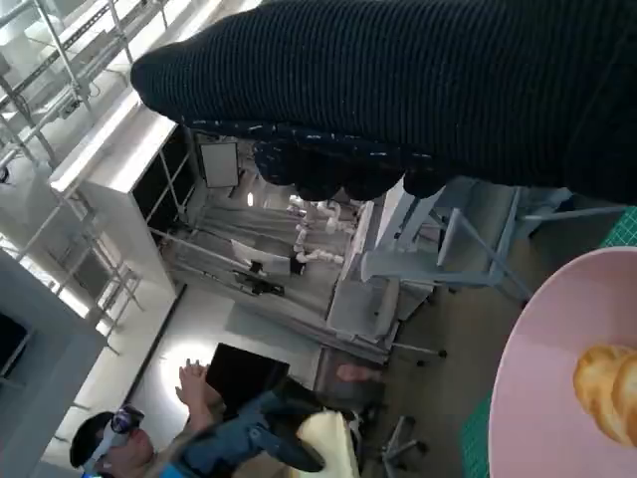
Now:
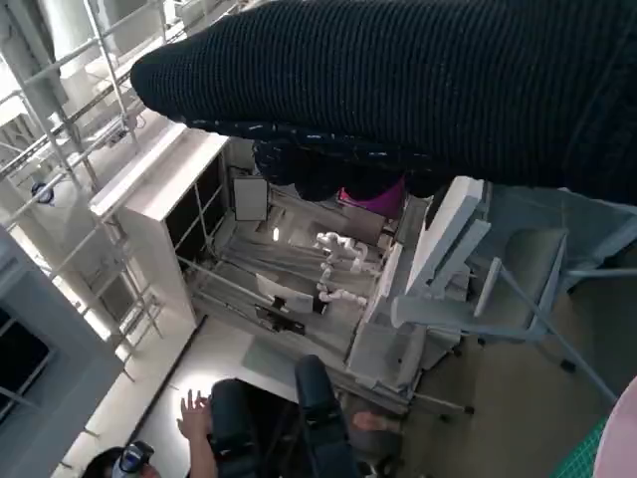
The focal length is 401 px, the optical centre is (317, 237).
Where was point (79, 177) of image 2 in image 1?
[34, 153]
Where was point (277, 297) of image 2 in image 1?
[254, 261]
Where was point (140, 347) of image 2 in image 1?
[122, 320]
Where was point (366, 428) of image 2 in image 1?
[350, 379]
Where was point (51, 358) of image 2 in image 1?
[30, 339]
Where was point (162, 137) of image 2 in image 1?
[120, 106]
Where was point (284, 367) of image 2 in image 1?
[267, 329]
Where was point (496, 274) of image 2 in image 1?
[456, 224]
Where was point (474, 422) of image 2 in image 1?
[447, 364]
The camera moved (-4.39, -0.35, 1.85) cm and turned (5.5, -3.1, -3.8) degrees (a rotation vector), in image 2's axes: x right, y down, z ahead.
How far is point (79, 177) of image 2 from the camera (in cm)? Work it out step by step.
Match in image 1: (34, 153)
Lens distortion: small
Without the rotation = (34, 153) rotated by (-5.5, 3.1, 3.8) degrees = (74, 178)
Disparity in x = 74 - 79 = -5 px, too small to triangulate
Estimated depth ≈ 279.9 cm
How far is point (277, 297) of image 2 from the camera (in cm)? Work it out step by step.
Match in image 1: (254, 261)
Lens distortion: small
Without the rotation = (254, 261) rotated by (-5.5, 3.1, 3.8) degrees = (273, 296)
Disparity in x = 273 - 277 = -4 px, too small to triangulate
Estimated depth ≈ 378.2 cm
